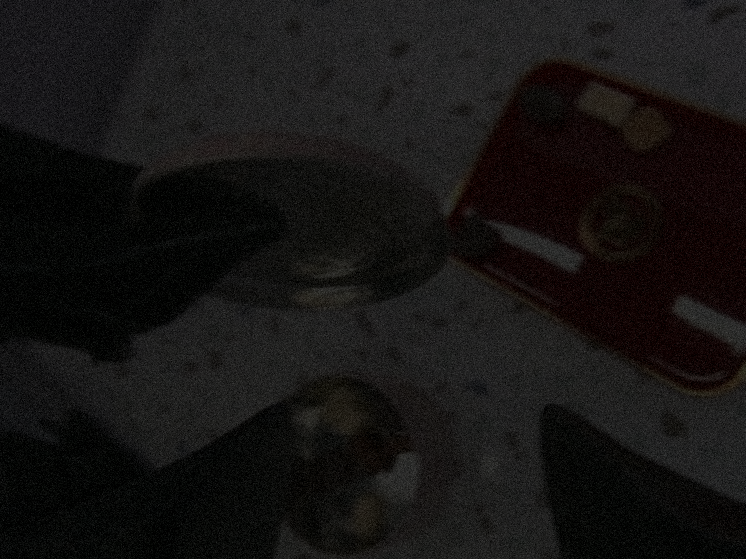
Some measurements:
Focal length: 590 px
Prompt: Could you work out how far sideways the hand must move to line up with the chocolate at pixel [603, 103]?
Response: 12.9 centimetres to the right.

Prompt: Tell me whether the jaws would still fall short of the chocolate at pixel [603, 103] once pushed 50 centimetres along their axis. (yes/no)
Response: No.

